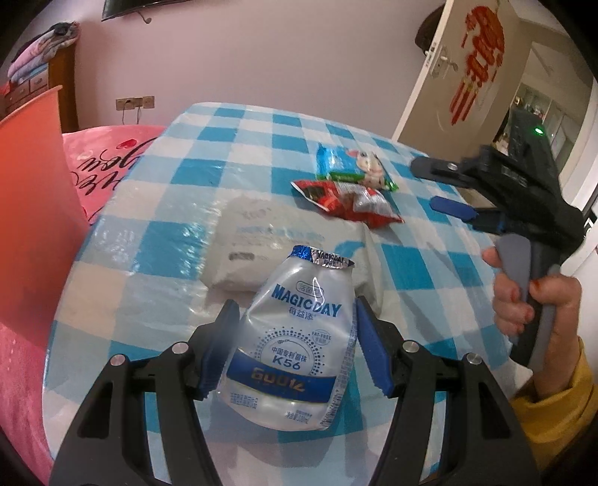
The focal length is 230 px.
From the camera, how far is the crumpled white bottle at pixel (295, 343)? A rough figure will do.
94 mm

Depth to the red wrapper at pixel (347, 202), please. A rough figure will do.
228 mm

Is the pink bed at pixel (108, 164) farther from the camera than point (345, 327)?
yes

